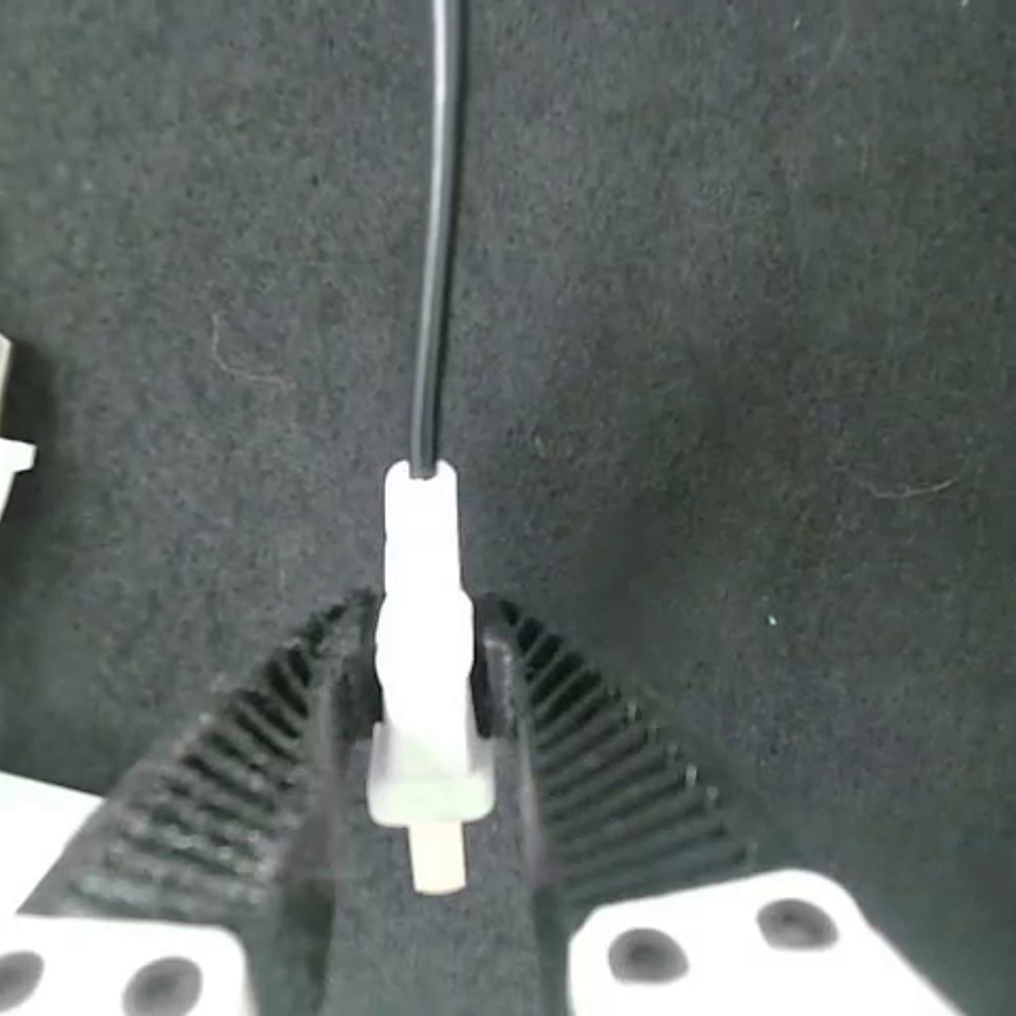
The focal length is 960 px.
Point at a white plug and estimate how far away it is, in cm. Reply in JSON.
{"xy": [430, 777], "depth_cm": 11.8}
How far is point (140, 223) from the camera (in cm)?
14.1
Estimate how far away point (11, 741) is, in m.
0.15
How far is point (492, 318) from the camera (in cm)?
14.0
